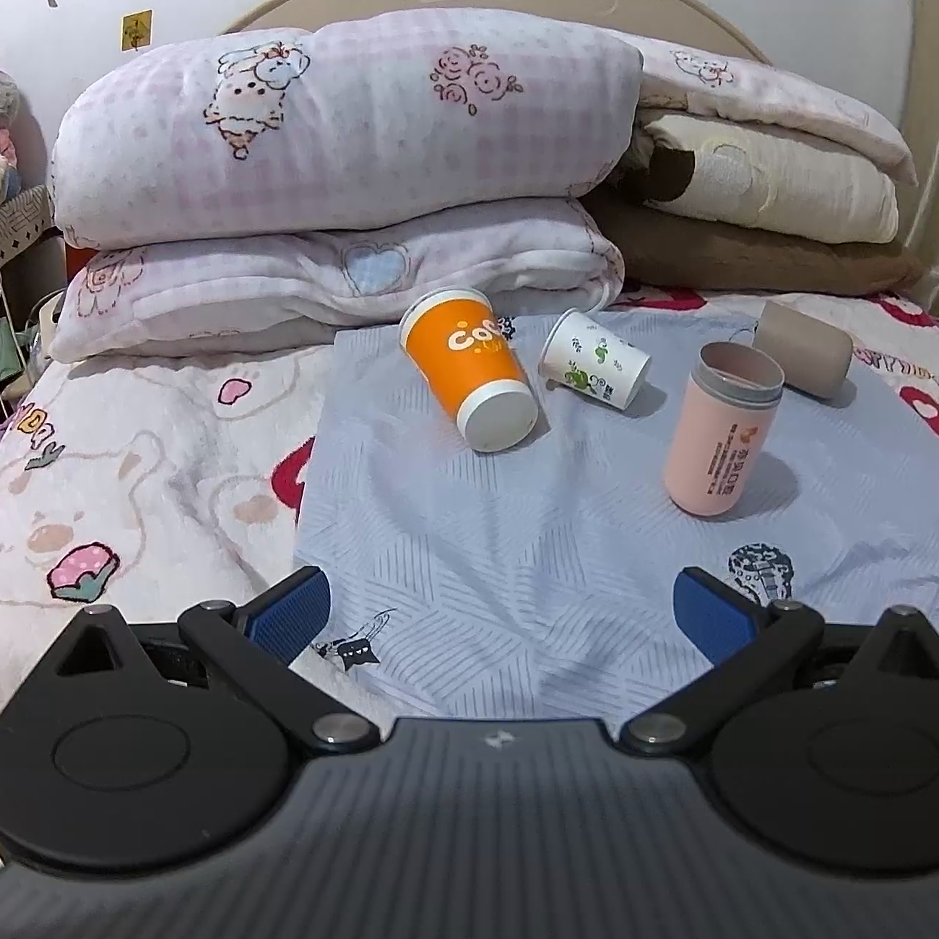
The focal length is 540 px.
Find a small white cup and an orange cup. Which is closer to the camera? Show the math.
Small white cup: pixel (594, 357), depth ≈ 42.4 cm
Orange cup: pixel (467, 376), depth ≈ 38.5 cm
Depths: 38.5 < 42.4
Closer: orange cup
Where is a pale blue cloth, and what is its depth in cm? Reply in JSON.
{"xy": [526, 548], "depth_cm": 33.0}
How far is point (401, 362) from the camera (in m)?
0.491
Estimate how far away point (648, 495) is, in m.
0.375
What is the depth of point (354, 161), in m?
0.427
